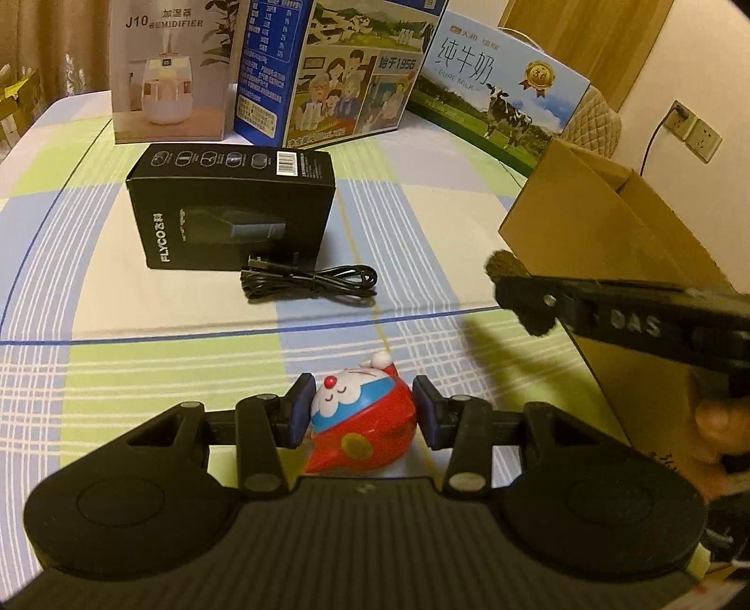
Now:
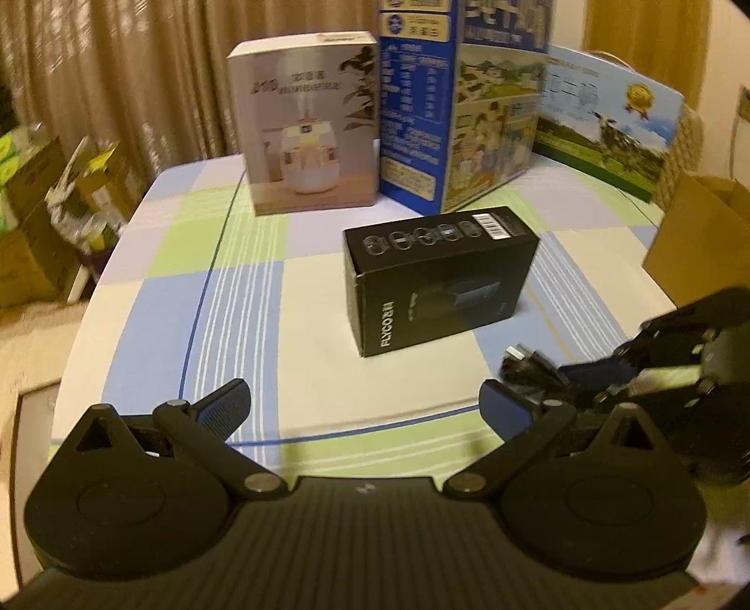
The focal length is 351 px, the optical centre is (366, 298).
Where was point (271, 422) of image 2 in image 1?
[68, 324]
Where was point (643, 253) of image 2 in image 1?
[502, 219]
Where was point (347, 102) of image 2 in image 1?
[207, 39]
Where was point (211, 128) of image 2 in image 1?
hidden
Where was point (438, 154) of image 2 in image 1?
[281, 92]
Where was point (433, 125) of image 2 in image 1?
[281, 64]
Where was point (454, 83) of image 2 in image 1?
[307, 25]
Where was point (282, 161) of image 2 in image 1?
[142, 92]
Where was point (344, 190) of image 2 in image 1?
[194, 123]
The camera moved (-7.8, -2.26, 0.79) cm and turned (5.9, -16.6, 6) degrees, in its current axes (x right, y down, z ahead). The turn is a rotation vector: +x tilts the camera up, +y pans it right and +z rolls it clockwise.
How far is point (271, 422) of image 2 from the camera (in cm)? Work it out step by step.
Match in image 1: (68, 324)
Lens distortion: too large to triangulate
Estimated depth: about 20.6 cm
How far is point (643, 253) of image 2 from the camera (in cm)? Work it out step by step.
Match in image 1: (502, 219)
Lens distortion: too large to triangulate
Estimated depth: about 32.9 cm
